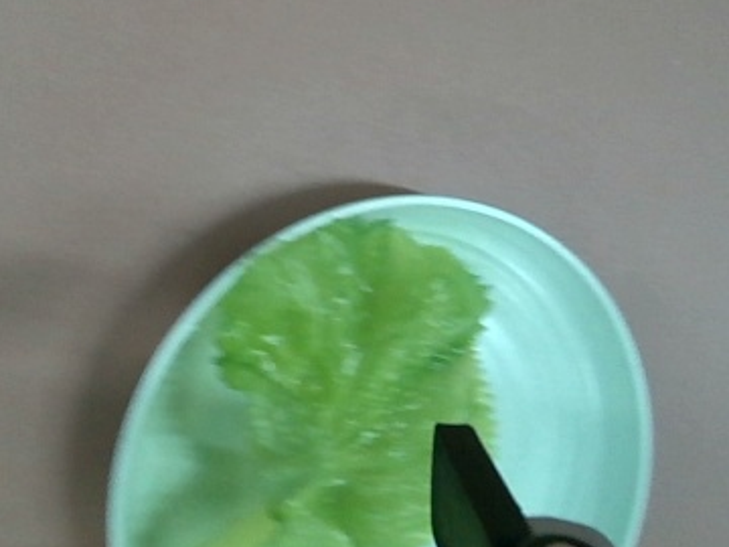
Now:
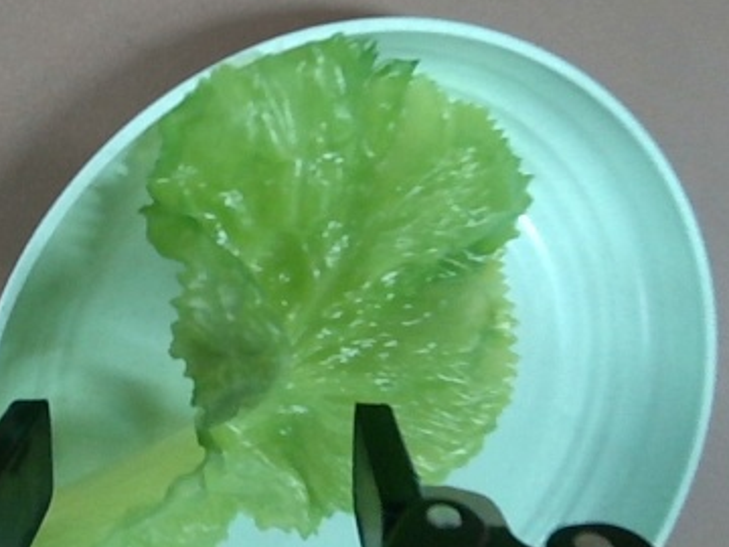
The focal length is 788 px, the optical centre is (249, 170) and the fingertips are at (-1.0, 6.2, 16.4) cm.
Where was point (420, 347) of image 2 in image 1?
[422, 425]
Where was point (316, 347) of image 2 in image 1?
[345, 434]
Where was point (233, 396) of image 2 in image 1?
[289, 481]
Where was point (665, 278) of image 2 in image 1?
[601, 349]
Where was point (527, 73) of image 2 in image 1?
[474, 218]
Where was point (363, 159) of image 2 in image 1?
[363, 295]
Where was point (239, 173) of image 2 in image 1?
[277, 322]
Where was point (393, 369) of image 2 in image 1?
[405, 444]
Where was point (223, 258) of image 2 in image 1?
[273, 388]
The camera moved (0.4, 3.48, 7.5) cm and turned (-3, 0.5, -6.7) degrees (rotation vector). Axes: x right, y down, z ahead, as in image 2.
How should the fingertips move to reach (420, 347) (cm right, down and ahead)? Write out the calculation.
Same point in image 1: (422, 425)
Lens distortion: small
Corrected for the turn = (422, 425) rotated by (3, -0.5, 6.7) degrees = (384, 397)
Parallax in y = 397 - 347 = 50 px
Pixels from centre = 397 - 170 = 227 px
Depth = (focal length · move down - pixels from centre · move ahead) / parallax = (788 · 3.48 - 227 · 7.5) / 50 = (2742.24 - 1702.5) / 50 = 1039.74 / 50 = 20.8 cm
Right of the camera = (x - centre x) · depth / focal length = (420 - 249) · 20.8 / 788 = 4.5 cm
Down from the camera = (y - centre y) · depth / focal length = (347 - 170) · 20.8 / 788 = 4.7 cm
Offset = (right, down, depth) - fingertips = (4.5, 4.7, 20.8) - (-1.0, 6.2, 16.4) = (5.5, -1.5, 4.4) cm
Between the fingers? no
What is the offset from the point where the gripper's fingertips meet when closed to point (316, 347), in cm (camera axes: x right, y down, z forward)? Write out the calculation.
Same point in image 1: (345, 434)
Lens distortion: small
Corrected for the turn = (345, 434) rotated by (3, -0.5, 6.7) degrees = (308, 398)
Parallax in y = 398 - 347 = 51 px
Pixels from centre = 398 - 170 = 228 px
Depth = (focal length · move down - pixels from centre · move ahead) / parallax = (788 · 3.48 - 228 · 7.5) / 51 = (2742.24 - 1710) / 51 = 1032.24 / 51 = 20.2 cm
Right of the camera = (x - centre x) · depth / focal length = (316 - 249) · 20.2 / 788 = 1.7 cm
Down from the camera = (y - centre y) · depth / focal length = (347 - 170) · 20.2 / 788 = 4.5 cm
Offset = (right, down, depth) - fingertips = (1.7, 4.5, 20.2) - (-1.0, 6.2, 16.4) = (2.7, -1.7, 3.8) cm
Between the fingers? no
